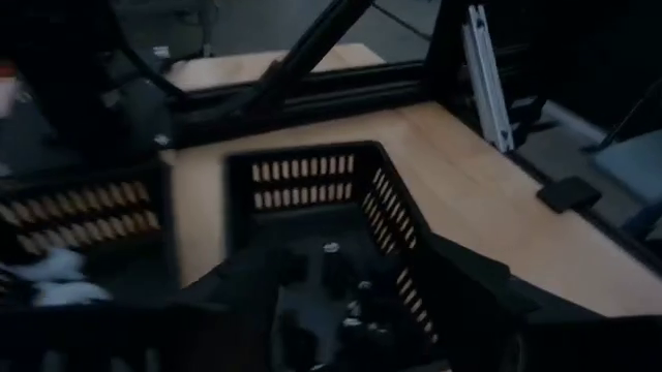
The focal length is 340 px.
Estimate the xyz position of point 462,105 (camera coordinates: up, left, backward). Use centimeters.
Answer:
(9.9, -15.5, -39.9)

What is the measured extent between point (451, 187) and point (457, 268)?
0.768 feet

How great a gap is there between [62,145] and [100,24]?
3.96 inches

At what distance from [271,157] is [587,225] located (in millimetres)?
266

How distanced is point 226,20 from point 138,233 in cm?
290.7

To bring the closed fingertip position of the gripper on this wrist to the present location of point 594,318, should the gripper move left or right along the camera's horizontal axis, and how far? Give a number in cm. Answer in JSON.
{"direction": "right", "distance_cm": 2.7}

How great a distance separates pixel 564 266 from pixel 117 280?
30.9 cm

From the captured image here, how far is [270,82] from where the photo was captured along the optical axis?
30.2cm

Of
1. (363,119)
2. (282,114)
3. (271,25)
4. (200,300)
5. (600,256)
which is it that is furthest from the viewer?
(271,25)

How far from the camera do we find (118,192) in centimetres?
20.7

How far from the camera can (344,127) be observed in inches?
14.09

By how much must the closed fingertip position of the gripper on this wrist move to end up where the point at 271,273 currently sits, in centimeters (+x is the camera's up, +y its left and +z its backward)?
(-0.1, 2.5, 3.0)

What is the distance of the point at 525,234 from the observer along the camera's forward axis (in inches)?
10.52

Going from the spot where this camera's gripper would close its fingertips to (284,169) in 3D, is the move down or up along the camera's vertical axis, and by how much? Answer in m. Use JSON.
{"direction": "up", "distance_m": 0.033}

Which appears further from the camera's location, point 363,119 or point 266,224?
point 363,119

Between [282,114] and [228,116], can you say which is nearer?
[228,116]

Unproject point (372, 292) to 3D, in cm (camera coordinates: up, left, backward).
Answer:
(-6.5, -2.5, -21.0)

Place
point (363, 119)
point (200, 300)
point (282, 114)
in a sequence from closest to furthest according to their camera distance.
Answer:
point (200, 300) < point (282, 114) < point (363, 119)

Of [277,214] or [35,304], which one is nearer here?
[35,304]

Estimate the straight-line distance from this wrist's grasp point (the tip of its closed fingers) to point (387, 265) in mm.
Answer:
114

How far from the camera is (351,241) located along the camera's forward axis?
244 millimetres

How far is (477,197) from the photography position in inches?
11.55

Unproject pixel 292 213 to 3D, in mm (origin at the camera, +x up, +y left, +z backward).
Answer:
(-19, 32, -258)

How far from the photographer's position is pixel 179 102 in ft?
1.030

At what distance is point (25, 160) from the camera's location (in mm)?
246

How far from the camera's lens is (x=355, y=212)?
0.262 m

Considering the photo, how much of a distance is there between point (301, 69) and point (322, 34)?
35 millimetres
